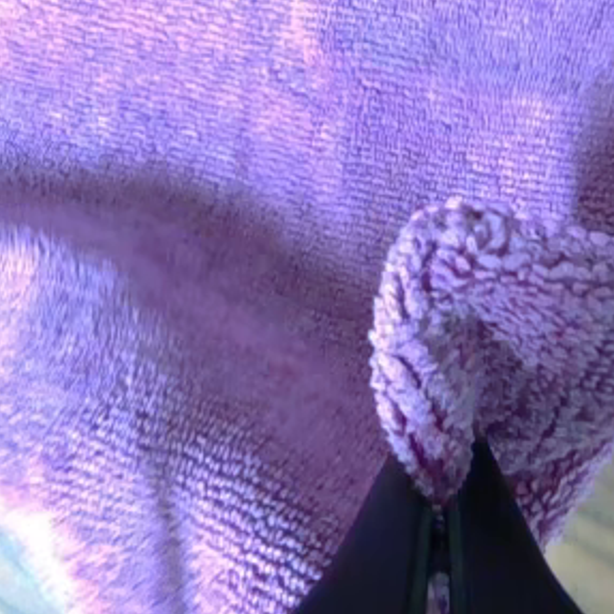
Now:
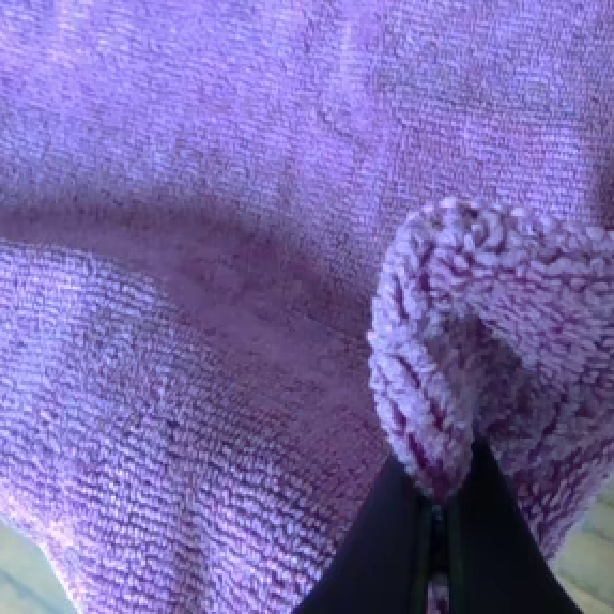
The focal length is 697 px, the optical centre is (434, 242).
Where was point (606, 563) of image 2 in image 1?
[566, 565]
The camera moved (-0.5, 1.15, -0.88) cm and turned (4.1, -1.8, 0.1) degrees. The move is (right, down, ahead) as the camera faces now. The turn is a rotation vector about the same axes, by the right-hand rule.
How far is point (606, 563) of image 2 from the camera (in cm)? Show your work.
Same point in image 1: (566, 565)
Lens distortion: small
Without the rotation = (566, 565) rotated by (-4.1, 1.8, -0.1) degrees = (595, 630)
Shift in y = 630 − 563 = 67 px
Pixels from centre = 630 − 242 = 388 px
Depth = (focal length × move down − pixels from centre × move ahead) ÷ shift = (697 × 1.15 − 388 × (-0.88)) ÷ 67 = (801.55 − (-341.44)) ÷ 67 = 1142.99 ÷ 67 = 17.1 cm
